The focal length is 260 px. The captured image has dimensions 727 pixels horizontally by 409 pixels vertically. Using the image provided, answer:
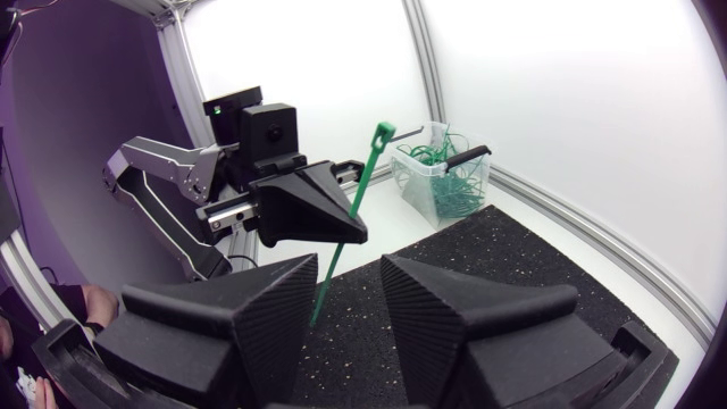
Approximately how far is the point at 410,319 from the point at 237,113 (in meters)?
0.243

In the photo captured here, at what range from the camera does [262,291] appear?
5.3cm

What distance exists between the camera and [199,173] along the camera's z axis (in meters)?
0.264

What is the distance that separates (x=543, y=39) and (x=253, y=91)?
539 mm

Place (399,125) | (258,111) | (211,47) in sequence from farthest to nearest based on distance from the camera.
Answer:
1. (399,125)
2. (211,47)
3. (258,111)

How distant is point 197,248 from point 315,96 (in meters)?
0.540

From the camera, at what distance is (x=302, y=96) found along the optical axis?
72.3 centimetres

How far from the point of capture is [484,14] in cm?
46.0

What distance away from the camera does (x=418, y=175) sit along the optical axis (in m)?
0.527

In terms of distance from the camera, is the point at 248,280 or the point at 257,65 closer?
the point at 248,280

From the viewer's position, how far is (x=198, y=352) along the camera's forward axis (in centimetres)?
3.2

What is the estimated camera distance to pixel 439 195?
20.29 inches

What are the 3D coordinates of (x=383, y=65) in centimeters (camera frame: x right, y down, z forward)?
(9.7, -40.2, 74.9)

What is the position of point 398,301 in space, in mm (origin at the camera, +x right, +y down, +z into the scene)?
(15, 37, 80)

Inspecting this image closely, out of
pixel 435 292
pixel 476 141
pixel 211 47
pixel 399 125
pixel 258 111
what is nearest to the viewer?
pixel 435 292

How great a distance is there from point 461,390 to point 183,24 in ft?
2.884

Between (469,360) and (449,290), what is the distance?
0.068 feet

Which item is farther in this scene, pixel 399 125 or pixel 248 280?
pixel 399 125

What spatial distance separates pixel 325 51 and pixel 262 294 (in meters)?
0.776

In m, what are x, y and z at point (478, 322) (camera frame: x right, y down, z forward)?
(0.021, 0.022, 0.035)

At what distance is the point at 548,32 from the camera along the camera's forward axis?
32.6 centimetres

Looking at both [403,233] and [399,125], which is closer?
[403,233]

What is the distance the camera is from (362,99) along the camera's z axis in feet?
2.546
